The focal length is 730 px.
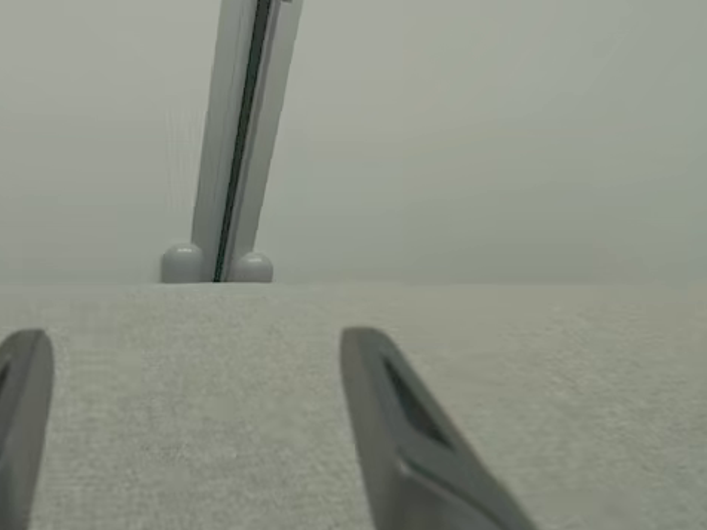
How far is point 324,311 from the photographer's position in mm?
374

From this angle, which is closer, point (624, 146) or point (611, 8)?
point (611, 8)

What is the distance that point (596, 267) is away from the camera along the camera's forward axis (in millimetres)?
871

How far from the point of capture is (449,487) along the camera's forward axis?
3.11 inches

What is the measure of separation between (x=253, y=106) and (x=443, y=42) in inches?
6.91

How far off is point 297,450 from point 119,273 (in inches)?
18.53

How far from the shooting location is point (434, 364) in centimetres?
33.8

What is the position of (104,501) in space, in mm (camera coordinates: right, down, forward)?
(-77, 74, 214)

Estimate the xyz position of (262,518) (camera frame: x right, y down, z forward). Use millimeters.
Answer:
(-28, 80, 223)

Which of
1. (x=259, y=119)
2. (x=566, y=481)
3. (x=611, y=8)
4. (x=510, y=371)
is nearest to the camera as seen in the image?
(x=566, y=481)

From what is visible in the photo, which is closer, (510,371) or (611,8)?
(510,371)

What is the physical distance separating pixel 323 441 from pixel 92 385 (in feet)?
0.297

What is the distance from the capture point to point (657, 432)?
323 millimetres

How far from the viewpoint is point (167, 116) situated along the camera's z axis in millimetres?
624

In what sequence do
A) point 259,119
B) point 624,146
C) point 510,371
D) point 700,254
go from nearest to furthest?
point 510,371 < point 259,119 < point 624,146 < point 700,254

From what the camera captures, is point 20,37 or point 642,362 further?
point 20,37

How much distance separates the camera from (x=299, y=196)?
0.698m

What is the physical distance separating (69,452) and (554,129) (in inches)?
24.93

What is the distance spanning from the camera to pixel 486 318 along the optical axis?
0.406m

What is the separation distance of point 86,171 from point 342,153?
0.235 meters

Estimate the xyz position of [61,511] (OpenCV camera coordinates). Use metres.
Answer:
(-0.087, 0.075, 0.205)

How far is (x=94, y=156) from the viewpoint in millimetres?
615

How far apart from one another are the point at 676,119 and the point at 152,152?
0.529 meters
